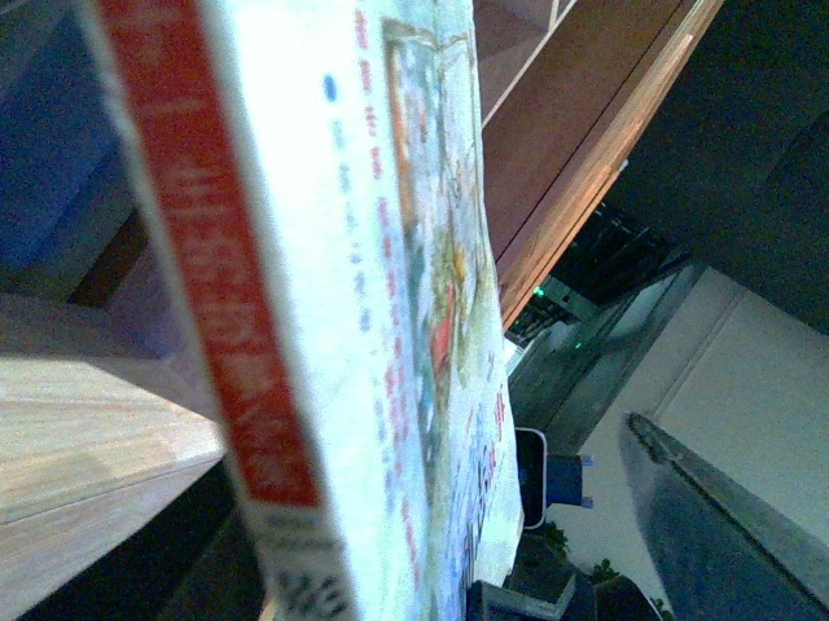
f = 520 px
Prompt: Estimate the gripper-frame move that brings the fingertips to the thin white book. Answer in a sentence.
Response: Getting the fingertips onto the thin white book requires moving 2.1 centimetres left, 5.8 centimetres up and 1.8 centimetres back.

